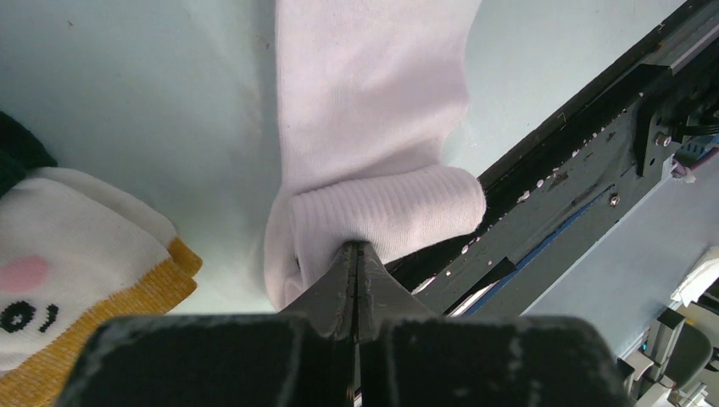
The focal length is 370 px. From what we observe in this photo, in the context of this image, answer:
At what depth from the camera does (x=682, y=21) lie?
258 mm

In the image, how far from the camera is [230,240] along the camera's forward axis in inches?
5.63

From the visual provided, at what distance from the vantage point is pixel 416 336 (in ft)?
0.11

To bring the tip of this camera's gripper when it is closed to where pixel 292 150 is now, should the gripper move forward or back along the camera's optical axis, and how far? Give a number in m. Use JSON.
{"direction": "back", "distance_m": 0.020}

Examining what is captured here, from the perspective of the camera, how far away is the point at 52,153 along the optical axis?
0.10 m

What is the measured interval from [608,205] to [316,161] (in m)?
0.27

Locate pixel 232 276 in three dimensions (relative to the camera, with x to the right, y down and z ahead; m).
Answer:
(-0.054, 0.030, 0.151)

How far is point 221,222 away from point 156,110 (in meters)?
0.05

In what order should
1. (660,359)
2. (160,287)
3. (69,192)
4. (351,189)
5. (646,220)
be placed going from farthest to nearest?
(660,359) → (646,220) → (351,189) → (160,287) → (69,192)

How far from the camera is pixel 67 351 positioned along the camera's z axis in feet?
0.35

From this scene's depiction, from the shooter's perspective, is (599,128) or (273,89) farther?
(599,128)

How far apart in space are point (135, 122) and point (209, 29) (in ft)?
0.12

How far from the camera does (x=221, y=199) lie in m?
0.13

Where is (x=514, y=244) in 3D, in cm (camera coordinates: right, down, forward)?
(10.6, 2.7, 25.2)

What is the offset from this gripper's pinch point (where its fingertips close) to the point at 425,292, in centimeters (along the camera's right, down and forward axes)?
(4.1, 3.6, 7.4)

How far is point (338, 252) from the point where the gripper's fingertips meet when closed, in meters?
0.02

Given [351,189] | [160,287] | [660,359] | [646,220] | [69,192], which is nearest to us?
[69,192]

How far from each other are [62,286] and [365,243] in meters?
0.09

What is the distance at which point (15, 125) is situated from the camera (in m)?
0.09

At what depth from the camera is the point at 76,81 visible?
9.8 centimetres

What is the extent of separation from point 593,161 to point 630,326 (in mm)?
416

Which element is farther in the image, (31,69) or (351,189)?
(351,189)

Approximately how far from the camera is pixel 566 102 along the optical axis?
0.717 ft

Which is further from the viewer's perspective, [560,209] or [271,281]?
[560,209]

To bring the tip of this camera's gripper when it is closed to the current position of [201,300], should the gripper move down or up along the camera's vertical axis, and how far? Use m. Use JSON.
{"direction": "down", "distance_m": 0.021}

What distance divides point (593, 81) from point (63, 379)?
0.29 metres

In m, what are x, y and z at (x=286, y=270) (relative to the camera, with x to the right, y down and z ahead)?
(-0.031, 0.027, 0.149)
